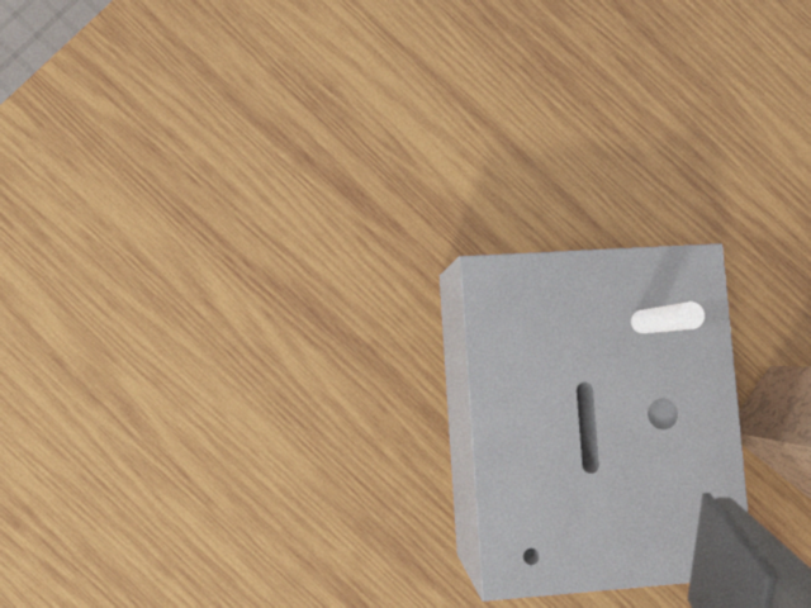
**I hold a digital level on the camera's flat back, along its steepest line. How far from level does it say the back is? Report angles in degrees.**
6 degrees.

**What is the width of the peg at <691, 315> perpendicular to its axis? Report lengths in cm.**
0.9 cm.

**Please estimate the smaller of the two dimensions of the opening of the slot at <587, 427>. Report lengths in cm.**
0.7 cm.

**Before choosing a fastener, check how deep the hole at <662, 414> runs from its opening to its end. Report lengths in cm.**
0.4 cm.

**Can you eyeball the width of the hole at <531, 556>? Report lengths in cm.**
0.6 cm.

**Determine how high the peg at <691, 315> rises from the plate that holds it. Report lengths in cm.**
3.9 cm.

